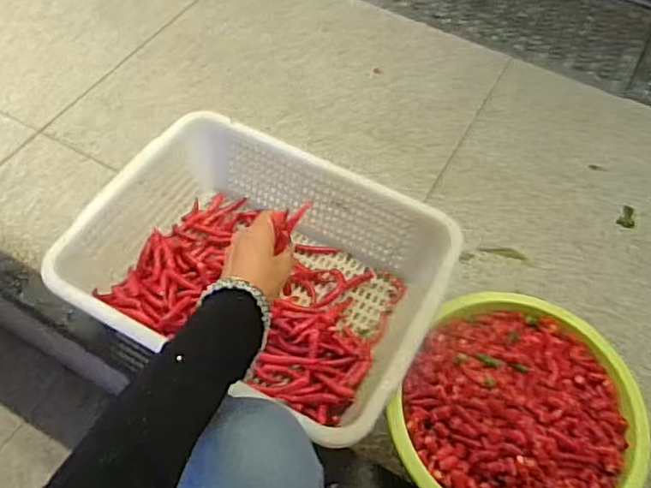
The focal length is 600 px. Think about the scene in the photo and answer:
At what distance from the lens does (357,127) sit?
983 millimetres

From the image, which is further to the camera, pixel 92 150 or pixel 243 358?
pixel 92 150

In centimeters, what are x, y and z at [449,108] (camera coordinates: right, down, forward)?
(20.8, -22.8, 100.8)

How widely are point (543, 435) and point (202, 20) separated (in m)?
0.897

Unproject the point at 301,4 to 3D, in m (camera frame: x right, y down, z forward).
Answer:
(-0.045, -0.453, 1.135)

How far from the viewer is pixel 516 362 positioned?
0.659m

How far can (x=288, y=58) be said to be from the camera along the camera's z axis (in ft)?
3.480

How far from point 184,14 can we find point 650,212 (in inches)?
34.17

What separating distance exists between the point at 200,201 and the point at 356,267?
9.80 inches

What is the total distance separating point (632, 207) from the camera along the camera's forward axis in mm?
903

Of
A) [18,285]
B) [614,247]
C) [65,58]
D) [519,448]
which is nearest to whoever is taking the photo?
[519,448]

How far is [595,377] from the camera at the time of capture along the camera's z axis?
0.659m

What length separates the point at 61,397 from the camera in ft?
3.074

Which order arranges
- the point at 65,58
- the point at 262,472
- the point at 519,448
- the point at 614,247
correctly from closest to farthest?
the point at 262,472 → the point at 519,448 → the point at 614,247 → the point at 65,58

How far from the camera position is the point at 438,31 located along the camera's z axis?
1.113 metres

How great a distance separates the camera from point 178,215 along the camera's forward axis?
0.858 meters

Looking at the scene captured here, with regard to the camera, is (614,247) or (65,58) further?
(65,58)

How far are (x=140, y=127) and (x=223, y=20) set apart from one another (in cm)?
28.5

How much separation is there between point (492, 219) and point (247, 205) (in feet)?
1.199

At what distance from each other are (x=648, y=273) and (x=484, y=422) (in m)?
0.391

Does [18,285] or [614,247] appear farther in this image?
[614,247]

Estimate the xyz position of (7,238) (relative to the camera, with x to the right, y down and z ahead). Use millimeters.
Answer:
(-444, -8, 835)

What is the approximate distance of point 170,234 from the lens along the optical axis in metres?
0.829
